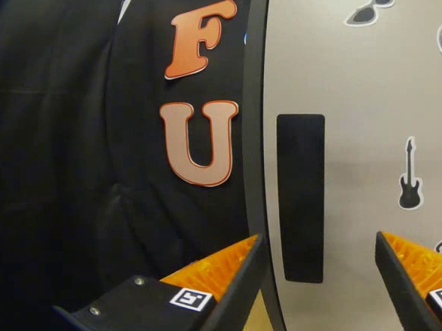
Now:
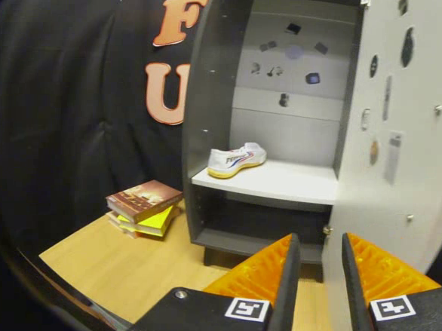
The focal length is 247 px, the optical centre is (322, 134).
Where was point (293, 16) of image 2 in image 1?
hidden
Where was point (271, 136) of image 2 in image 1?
hidden
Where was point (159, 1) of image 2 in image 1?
[166, 21]
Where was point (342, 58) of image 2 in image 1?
hidden
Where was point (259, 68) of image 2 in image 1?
hidden
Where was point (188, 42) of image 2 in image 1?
[207, 65]
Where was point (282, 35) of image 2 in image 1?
hidden
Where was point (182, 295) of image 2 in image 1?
on the gripper
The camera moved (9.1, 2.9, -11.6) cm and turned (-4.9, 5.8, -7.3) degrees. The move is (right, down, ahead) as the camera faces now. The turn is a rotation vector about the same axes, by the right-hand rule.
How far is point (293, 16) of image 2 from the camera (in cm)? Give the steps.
Match in image 1: hidden, so can't triangulate
Estimated depth ≈ 62.9 cm
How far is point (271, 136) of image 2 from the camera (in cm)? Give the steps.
Match in image 1: hidden, so can't triangulate
Estimated depth ≈ 69.8 cm
